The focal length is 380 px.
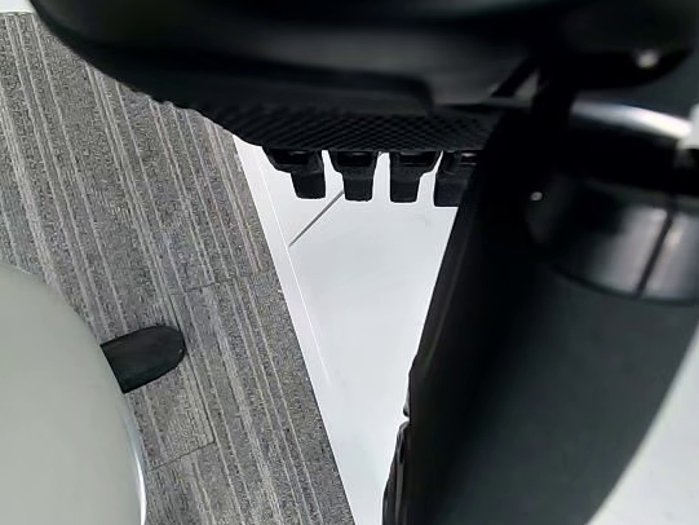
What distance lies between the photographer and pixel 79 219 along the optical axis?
55.4 cm

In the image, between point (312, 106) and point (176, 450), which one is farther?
point (176, 450)

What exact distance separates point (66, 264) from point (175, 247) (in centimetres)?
12.9

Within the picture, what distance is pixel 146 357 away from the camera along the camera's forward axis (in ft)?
1.733

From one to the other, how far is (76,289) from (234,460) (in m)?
0.316

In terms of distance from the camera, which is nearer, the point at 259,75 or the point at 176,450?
the point at 259,75

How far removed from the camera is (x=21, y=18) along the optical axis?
55.0 cm

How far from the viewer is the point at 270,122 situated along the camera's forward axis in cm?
7.0

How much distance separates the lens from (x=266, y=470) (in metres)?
0.576

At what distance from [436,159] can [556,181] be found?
0.073m

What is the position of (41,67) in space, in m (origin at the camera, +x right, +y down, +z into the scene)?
(-0.413, -0.263, 0.554)

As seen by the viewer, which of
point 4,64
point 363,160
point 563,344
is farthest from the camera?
point 4,64

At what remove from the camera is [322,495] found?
59.7 cm

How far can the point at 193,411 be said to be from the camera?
0.559 meters

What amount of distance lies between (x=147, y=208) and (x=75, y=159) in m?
0.108

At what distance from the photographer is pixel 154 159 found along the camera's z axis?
0.594 meters

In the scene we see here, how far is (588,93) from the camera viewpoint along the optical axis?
4.2cm

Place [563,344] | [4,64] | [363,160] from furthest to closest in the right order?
[4,64]
[363,160]
[563,344]

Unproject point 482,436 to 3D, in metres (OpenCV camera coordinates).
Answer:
(0.017, 0.022, 0.047)

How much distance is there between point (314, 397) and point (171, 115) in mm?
484

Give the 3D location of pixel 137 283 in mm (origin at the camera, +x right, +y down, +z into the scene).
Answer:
(-292, 30, 564)

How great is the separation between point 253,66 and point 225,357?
58.6cm

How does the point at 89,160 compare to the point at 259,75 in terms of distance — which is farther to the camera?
the point at 89,160
